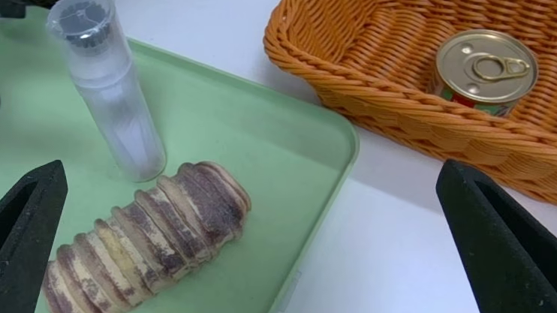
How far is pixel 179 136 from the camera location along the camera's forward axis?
39.9 centimetres

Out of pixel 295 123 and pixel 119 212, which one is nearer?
pixel 119 212

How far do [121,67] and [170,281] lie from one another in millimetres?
140

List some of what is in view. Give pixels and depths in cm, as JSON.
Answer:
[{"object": "bottle", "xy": [106, 85], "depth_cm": 28.1}, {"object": "roll", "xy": [145, 247], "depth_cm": 30.0}]

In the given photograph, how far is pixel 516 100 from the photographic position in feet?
1.16

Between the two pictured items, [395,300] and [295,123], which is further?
[295,123]

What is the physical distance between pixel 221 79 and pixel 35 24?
0.706 ft

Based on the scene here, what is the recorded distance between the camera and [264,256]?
34.1cm

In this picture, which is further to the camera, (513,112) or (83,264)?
(513,112)

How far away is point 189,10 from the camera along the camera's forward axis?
48.5cm

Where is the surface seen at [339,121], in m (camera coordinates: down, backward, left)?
(-0.026, -0.394, -0.046)

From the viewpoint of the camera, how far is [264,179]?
1.230 feet

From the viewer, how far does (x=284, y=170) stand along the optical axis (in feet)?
1.25

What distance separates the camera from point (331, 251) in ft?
1.13

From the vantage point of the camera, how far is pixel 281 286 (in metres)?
0.33

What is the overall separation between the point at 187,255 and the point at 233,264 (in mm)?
41

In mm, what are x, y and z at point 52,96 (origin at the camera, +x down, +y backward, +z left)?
(-56, -426, 206)

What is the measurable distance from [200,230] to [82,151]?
0.484 ft
